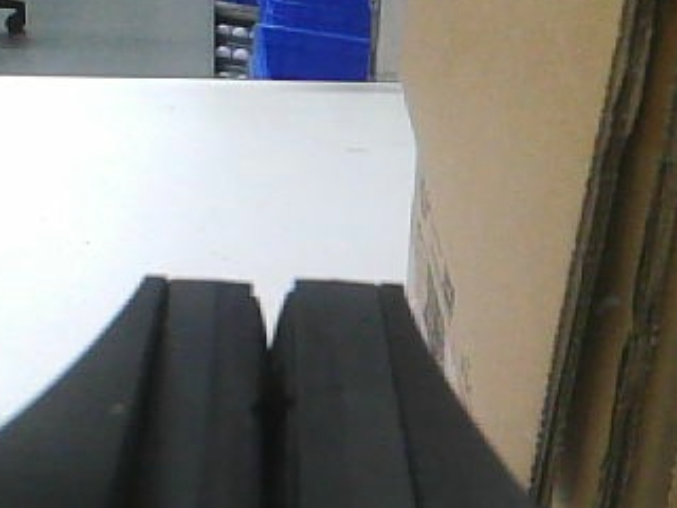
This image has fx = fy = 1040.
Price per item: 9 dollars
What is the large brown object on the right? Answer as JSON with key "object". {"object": "cardboard box"}
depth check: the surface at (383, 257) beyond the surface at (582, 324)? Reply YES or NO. YES
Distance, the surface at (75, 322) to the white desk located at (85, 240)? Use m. The distance is about 0.080 metres.
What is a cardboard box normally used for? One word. Storage
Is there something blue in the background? Yes, there is something blue in the background.
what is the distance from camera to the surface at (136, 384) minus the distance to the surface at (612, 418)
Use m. Around -0.072 metres, I think.
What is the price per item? 9 dollars
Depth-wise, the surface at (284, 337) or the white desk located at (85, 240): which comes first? I'd say the surface at (284, 337).
